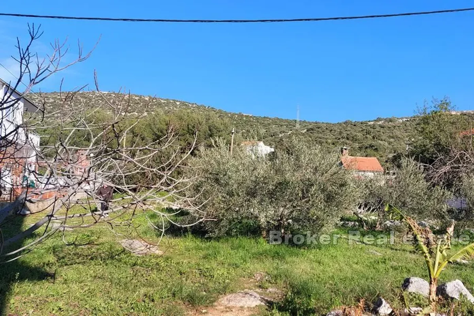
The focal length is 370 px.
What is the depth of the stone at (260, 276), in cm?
702.0
